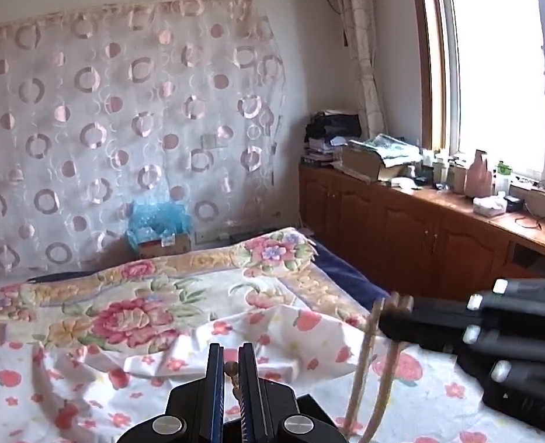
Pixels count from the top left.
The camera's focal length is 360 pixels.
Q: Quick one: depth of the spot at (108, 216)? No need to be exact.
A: About 194 centimetres.
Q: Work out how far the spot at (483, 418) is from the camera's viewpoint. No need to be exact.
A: About 37 centimetres.
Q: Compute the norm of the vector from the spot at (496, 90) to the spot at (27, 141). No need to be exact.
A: About 254 centimetres.
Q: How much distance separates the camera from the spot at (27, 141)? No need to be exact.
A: About 160 centimetres.
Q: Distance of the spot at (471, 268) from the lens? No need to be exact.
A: About 135 centimetres.
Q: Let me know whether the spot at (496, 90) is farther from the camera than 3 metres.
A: No.
